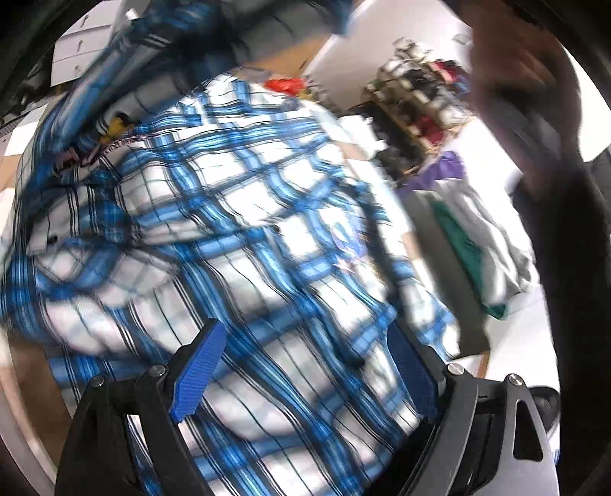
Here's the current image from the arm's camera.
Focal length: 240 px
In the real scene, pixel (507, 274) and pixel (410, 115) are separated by 112cm, point to point.
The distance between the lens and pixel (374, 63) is 121cm.
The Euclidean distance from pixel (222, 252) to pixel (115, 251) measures 8cm.
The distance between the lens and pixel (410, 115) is 105cm.
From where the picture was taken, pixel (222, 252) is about 16cm away.
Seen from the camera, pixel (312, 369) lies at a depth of 15cm.
